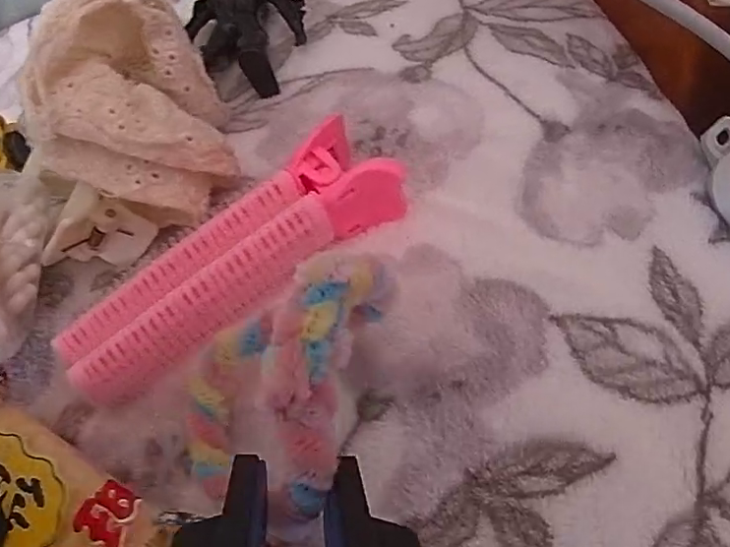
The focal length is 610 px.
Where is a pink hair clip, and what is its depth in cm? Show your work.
Position in the image: (323, 200)
Endpoints: (85, 393), (375, 158)
Apparent size = √((375 - 85)² + (393 - 158)²) = 373 px
Physical size ≈ 10.1 cm
Depth = focal length · physical size / apparent size = 610 · 10.1 / 373 = 16.5 cm
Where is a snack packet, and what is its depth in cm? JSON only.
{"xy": [82, 537], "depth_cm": 12.6}
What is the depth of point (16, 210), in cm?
18.1
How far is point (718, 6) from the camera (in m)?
0.14
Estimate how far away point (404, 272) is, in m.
0.17
